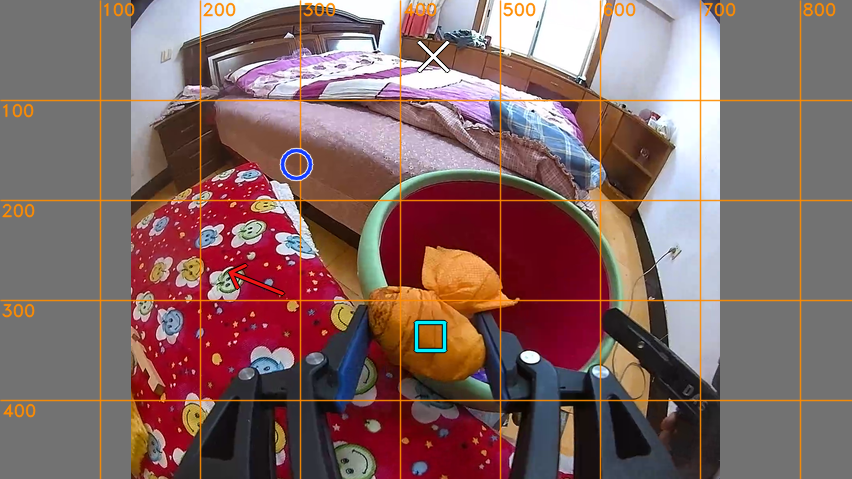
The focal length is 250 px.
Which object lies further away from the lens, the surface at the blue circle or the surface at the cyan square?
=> the surface at the blue circle
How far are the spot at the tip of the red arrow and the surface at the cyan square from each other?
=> around 6.9 inches
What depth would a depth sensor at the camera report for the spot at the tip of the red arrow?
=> around 6.1 inches
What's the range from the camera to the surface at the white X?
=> around 95.0 inches
